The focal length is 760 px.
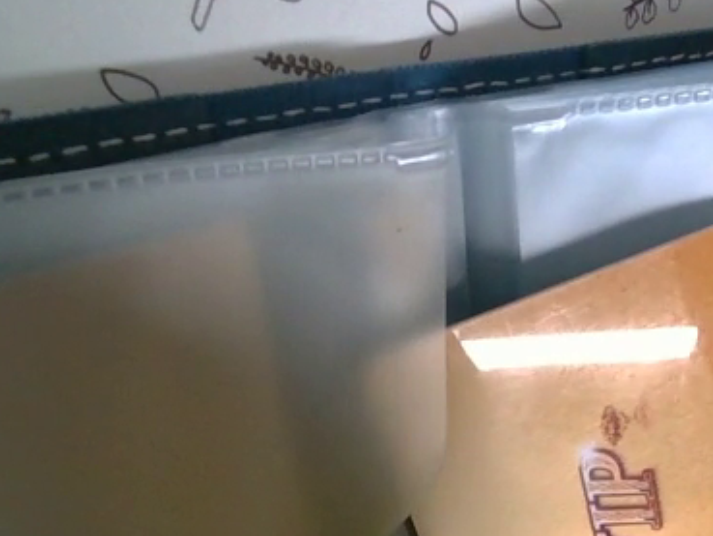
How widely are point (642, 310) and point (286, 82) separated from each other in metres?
0.046

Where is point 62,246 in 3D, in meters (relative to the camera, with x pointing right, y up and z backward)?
(-0.025, 0.002, -0.065)

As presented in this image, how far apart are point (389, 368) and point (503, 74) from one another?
0.121ft

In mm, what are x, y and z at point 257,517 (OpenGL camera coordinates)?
(-10, -26, -77)

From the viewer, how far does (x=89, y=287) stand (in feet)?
0.217

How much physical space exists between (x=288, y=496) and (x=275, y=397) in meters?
0.012

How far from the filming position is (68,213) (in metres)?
0.065

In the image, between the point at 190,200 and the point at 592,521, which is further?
the point at 592,521

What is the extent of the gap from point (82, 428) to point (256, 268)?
0.070 ft

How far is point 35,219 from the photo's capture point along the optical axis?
64 mm

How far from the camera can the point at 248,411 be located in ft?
0.243

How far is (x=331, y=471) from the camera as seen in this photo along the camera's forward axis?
80mm

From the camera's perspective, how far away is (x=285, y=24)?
7.9cm

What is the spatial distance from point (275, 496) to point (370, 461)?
0.036 ft

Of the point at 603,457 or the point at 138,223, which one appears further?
the point at 603,457

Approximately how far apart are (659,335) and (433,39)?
0.042 m

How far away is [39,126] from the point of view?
70 millimetres

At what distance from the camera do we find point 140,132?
73 mm

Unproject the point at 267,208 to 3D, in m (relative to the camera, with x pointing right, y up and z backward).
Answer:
(-0.008, 0.005, -0.071)

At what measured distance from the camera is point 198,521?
0.075 m
